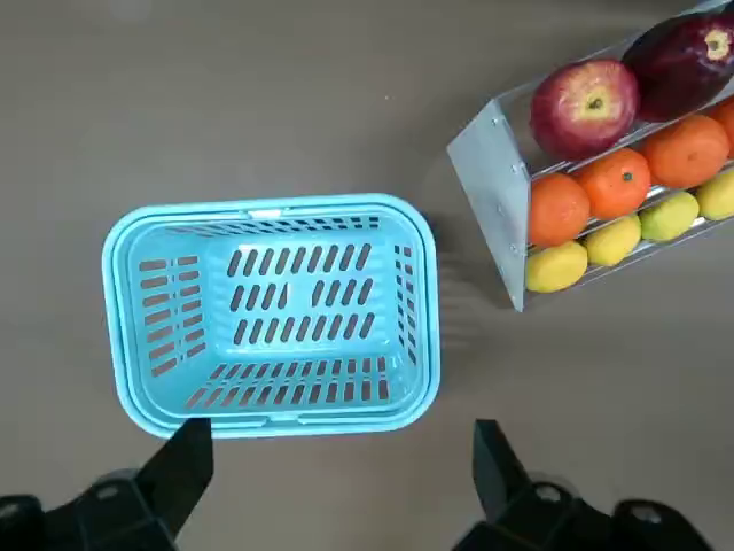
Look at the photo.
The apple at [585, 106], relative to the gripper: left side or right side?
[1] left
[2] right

[2]

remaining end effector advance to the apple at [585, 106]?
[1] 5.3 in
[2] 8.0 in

[2]

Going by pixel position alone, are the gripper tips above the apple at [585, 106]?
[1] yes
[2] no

[2]

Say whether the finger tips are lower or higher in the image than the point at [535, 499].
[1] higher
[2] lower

[1]

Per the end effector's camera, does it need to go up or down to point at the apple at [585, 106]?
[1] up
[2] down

[1]

